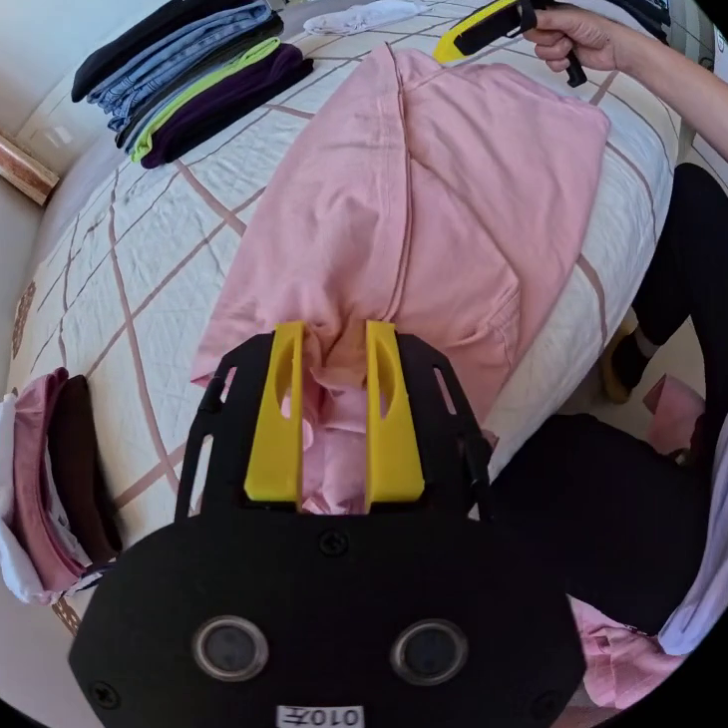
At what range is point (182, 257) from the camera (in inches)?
10.49

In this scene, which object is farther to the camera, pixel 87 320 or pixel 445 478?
pixel 87 320

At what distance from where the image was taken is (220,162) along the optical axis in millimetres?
302

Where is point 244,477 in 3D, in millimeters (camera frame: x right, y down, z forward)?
(-29, 30, 64)

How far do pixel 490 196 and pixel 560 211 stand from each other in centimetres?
6.4

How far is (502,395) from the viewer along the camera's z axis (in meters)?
0.184

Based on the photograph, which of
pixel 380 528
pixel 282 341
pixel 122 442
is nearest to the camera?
pixel 380 528

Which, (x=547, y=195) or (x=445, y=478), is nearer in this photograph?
(x=445, y=478)

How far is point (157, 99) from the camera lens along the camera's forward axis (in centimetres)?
25.1

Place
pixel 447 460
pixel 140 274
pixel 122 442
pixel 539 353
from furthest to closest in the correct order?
pixel 140 274 → pixel 122 442 → pixel 539 353 → pixel 447 460

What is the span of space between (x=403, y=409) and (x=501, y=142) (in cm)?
28.3

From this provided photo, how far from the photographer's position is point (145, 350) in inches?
9.72

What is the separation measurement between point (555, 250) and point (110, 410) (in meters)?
0.474

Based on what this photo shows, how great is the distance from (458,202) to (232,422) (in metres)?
0.218

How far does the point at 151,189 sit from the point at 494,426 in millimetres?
603

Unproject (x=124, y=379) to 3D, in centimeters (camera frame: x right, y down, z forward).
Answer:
(-27.2, 2.7, 24.6)

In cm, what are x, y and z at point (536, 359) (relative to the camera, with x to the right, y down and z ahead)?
(12.5, 0.0, 18.4)

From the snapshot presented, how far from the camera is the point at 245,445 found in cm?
7.1

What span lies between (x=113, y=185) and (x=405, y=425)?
848 mm

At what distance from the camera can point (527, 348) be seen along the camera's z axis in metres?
0.184

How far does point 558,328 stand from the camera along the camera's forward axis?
0.184 meters

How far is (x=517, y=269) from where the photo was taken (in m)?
0.184
